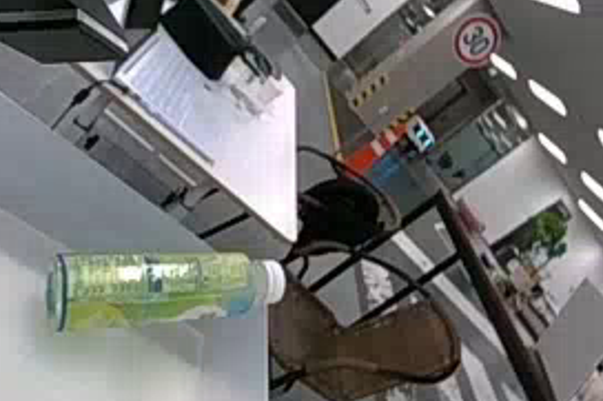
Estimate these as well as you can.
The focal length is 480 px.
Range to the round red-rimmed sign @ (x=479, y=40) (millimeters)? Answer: Looks like 4439 mm.
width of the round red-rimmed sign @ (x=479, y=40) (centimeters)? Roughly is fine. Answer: It's about 42 cm across.
